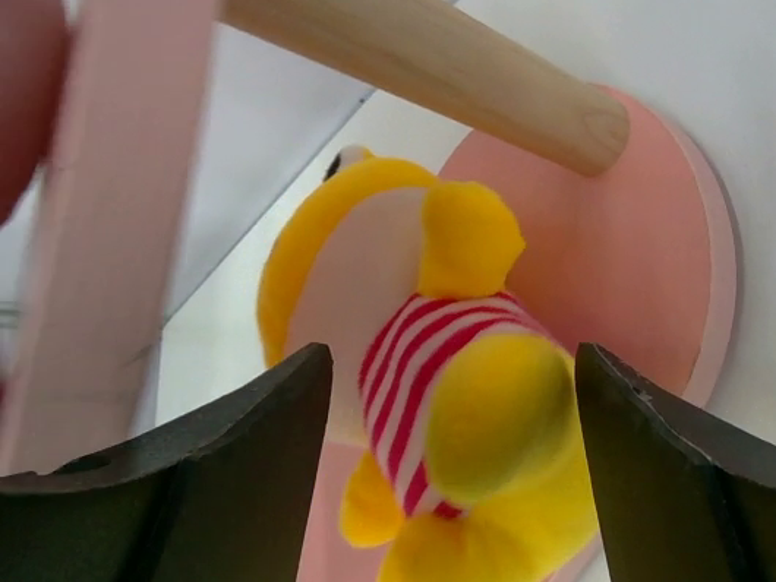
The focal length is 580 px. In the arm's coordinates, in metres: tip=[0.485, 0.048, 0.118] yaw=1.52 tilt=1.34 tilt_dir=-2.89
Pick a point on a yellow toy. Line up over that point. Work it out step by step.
Yellow toy: at (388, 268)
Spot straight below the gripper: (454, 354)
Gap right in the image ≈ -0.022 m
Gap up in the image ≈ 0.028 m
Image right, in the arm's axes = (cos(yaw), sin(yaw)) = (cos(1.52), sin(1.52)) = (0.051, 0.999)
Image up, in the arm's axes = (-sin(yaw), cos(yaw)) = (-0.999, 0.051)
Move = gap right × image right + gap up × image up = -0.022 × (0.051, 0.999) + 0.028 × (-0.999, 0.051) = (-0.029, -0.021) m
Goal = tip + move = (0.485, 0.048) + (-0.029, -0.021) = (0.456, 0.027) m
Distance to move = √((-0.029)² + (-0.021)²) = 0.036 m
Lined up before moving (within 0.02 m)? 0.036 ≥ 0.02, so no
